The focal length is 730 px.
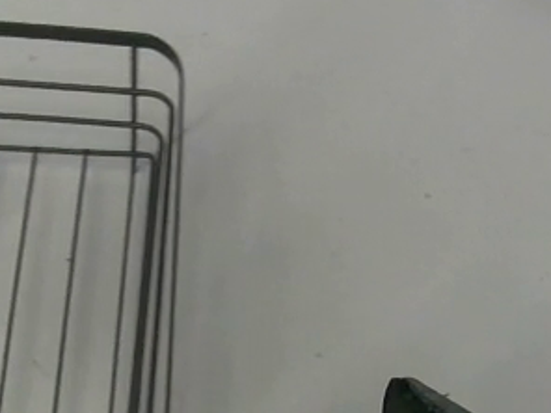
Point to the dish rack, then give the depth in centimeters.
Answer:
[151, 320], 42.0 centimeters

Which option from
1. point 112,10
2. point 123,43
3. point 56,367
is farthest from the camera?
point 112,10

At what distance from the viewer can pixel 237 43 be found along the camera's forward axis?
50.7 cm

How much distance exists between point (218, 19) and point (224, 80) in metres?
0.048

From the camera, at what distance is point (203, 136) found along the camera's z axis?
1.560 feet

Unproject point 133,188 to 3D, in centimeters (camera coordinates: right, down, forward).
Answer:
(-8.9, -1.1, 45.3)

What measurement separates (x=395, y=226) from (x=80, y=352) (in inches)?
8.13

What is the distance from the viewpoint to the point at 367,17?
52.5 cm

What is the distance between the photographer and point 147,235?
437 mm

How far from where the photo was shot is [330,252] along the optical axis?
1.479ft

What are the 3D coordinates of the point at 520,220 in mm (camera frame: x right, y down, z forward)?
(152, 10, 472)

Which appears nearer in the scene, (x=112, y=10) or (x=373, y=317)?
(x=373, y=317)

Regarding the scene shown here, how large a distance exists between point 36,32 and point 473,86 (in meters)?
0.288

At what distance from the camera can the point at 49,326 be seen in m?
0.412

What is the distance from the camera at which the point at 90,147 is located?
464mm

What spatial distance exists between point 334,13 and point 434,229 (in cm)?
16.8

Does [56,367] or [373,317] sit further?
[373,317]

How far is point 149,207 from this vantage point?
1.466ft
